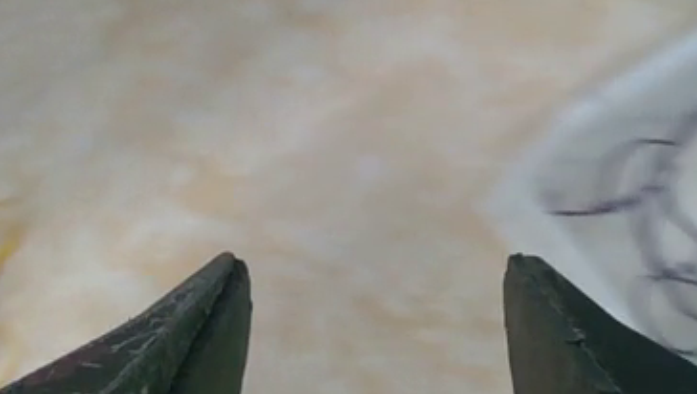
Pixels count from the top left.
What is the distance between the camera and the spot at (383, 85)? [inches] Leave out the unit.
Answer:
17.0
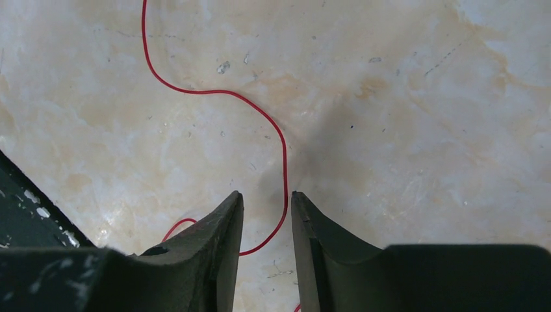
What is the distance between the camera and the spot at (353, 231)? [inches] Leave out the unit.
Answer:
6.3
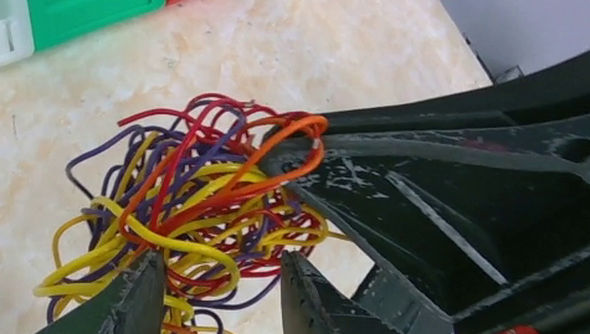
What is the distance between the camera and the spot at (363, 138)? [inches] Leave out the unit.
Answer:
6.0
